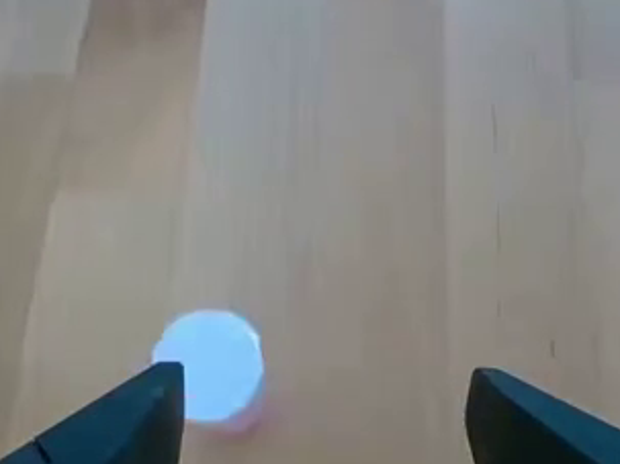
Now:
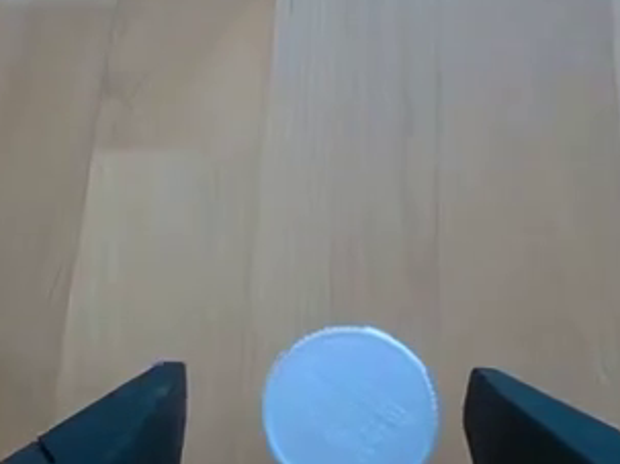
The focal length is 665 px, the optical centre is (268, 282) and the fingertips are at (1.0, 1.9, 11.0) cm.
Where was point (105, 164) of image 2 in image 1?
[63, 202]
